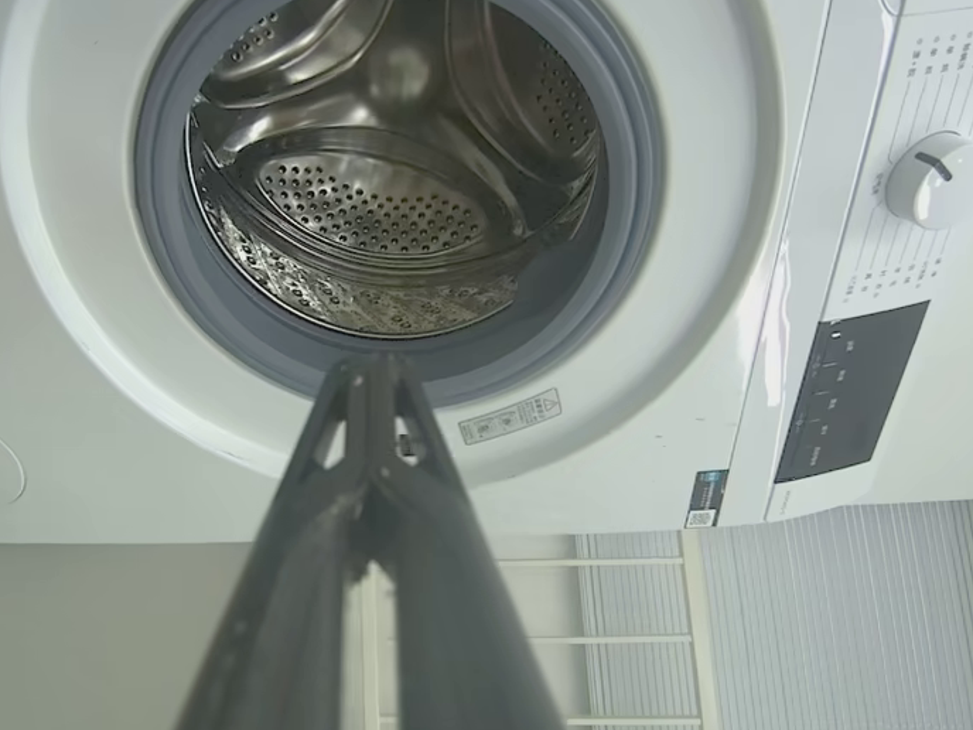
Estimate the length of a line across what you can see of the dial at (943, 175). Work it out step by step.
Physical size ≈ 5.5 cm
Edge pixels: (920, 225), (962, 137)
Size in the image = √((962 - 920)² + (225 - 137)²) = 98 px
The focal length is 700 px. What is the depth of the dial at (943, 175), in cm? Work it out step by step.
Depth = focal length × physical size / size in the image = 700 × 5.5 / 98 = 39.3 cm
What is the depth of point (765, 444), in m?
0.534
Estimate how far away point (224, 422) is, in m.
0.570
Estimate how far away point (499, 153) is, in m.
0.816
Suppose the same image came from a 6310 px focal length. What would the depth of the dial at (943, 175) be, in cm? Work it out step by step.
Depth = focal length × physical size / size in the image = 6310 × 5.5 / 98 = 354.1 cm
